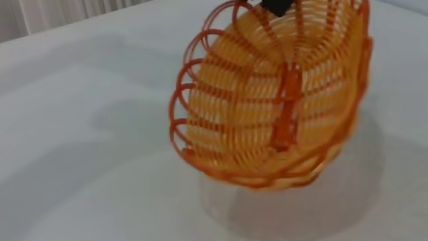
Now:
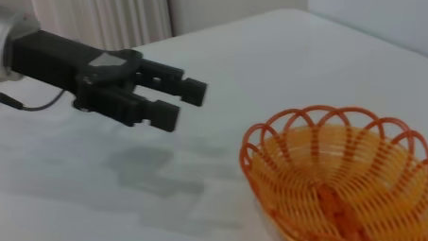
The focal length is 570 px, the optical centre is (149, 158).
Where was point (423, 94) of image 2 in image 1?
[402, 43]
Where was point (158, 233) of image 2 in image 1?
[142, 182]
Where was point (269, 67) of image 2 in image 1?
hidden
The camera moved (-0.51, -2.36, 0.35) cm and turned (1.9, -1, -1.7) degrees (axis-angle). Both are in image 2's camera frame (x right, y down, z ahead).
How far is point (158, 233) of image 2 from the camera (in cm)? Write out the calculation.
Same point in image 1: (142, 182)
Lens distortion: small
Without the rotation = (142, 182) rotated by (-1.9, 1, 1.7) degrees = (151, 201)
Parallax in y = 201 - 233 = -32 px
Pixels from centre = 201 - 158 = 43 px
Depth = (focal length * move down - pixels from centre * move ahead) / parallax = (570 * (-2.36) - 43 * 0.35) / (-32) = (-1345.2 - 15.05) / (-32) = -1360.25 / (-32) = 42.5 cm
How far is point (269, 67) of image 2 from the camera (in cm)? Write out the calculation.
Same point in image 1: hidden, so can't triangulate
Estimated depth ~ 66.4 cm
